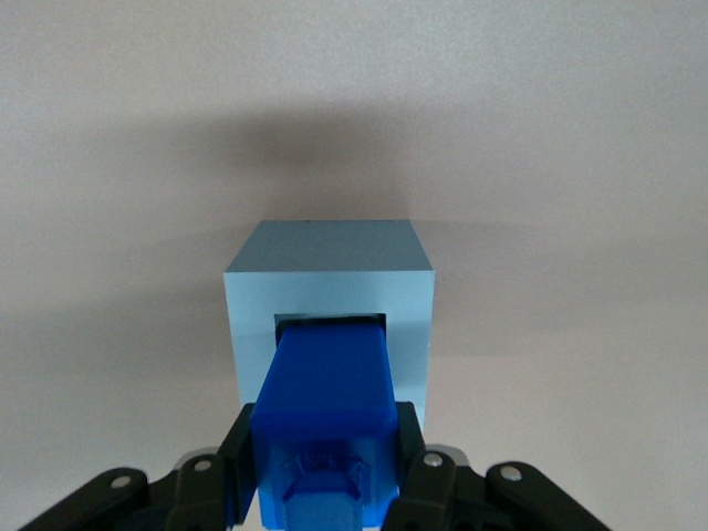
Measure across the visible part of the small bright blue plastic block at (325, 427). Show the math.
Actual size ≈ 4.5 cm
Endpoints: (251, 427), (396, 427)
Apparent size = 396 - 251 = 145 px
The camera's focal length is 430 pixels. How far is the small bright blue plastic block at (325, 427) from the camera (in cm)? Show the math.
Distance = focal length × actual size / apparent size = 430 × 4.5 / 145 = 13.3 cm
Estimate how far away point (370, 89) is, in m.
0.231
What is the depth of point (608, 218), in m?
0.262
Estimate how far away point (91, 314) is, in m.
0.274
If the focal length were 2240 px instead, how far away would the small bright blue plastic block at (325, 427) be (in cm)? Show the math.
Distance = focal length × actual size / apparent size = 2240 × 4.5 / 145 = 69.5 cm
